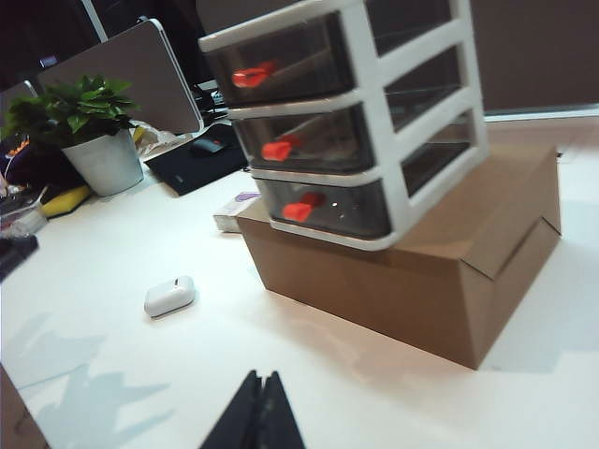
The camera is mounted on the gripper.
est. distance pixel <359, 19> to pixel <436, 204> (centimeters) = 15
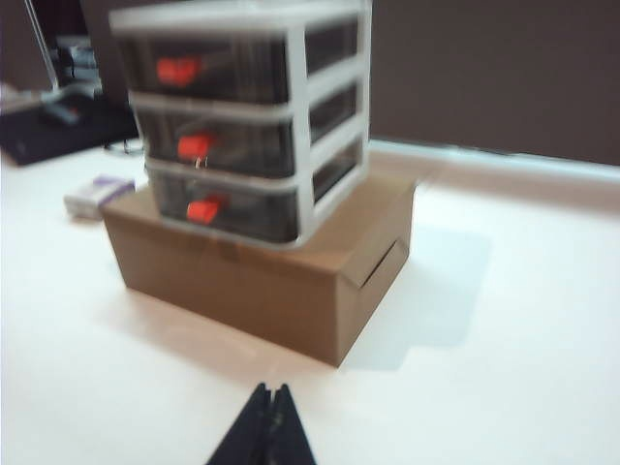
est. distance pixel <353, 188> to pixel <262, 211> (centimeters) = 12
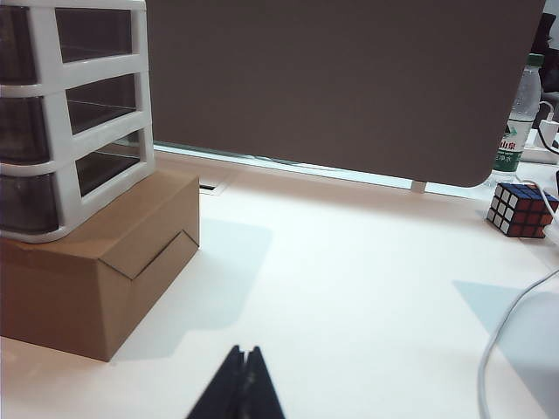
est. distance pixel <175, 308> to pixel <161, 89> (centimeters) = 44
